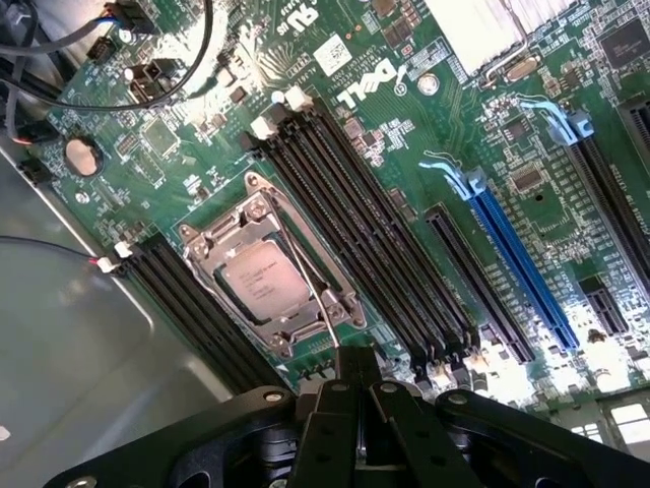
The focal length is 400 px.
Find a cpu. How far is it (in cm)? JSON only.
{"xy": [266, 281], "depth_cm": 21.9}
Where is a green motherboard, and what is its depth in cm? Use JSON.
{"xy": [407, 131], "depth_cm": 17.3}
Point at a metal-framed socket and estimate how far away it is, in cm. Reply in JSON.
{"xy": [208, 245], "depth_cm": 22.4}
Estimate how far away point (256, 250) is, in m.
0.21
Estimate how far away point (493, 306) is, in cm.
18.8
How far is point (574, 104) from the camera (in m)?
0.15
